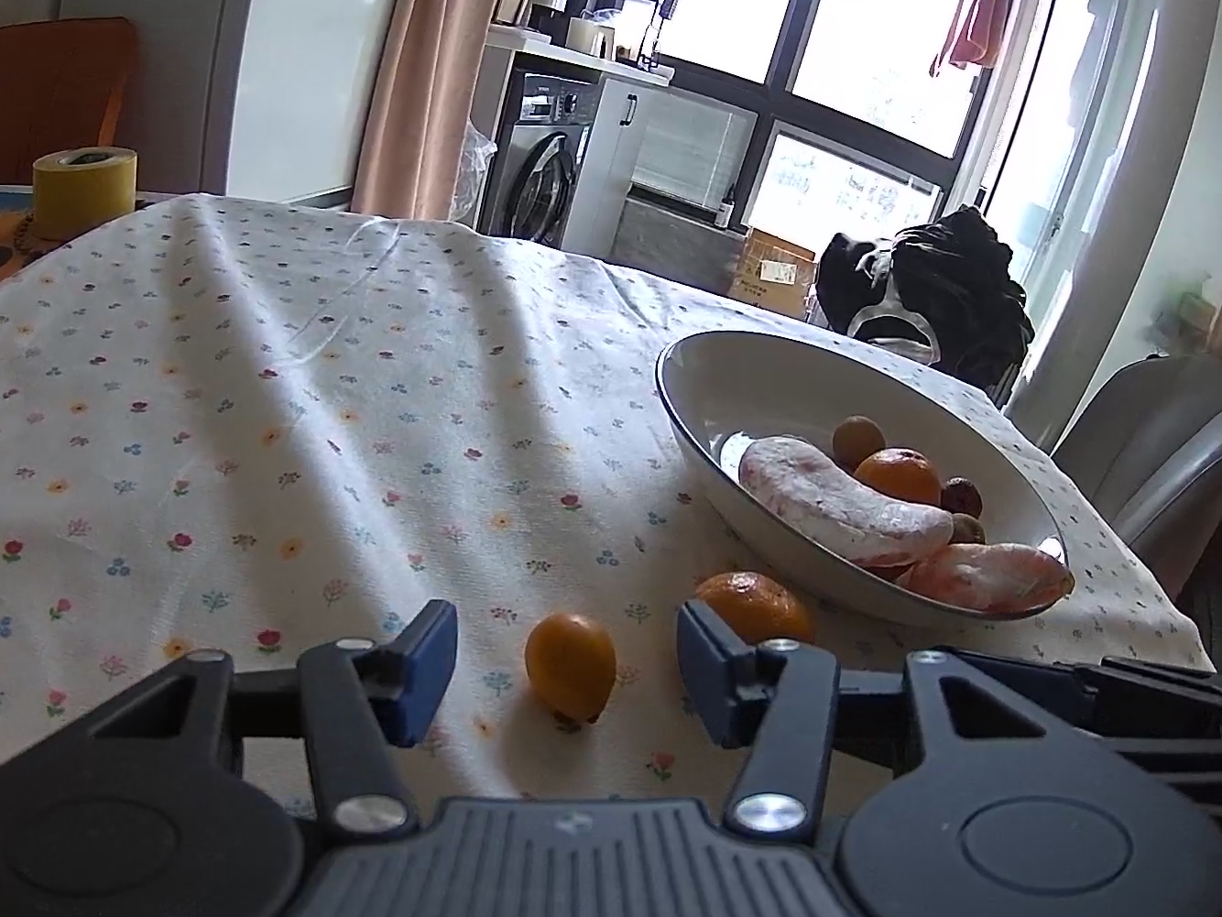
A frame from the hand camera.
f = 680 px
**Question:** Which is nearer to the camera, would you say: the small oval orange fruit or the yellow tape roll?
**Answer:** small oval orange fruit

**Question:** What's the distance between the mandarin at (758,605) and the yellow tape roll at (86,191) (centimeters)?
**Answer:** 45

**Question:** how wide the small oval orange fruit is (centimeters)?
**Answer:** 2

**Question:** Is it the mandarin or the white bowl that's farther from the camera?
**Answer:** white bowl

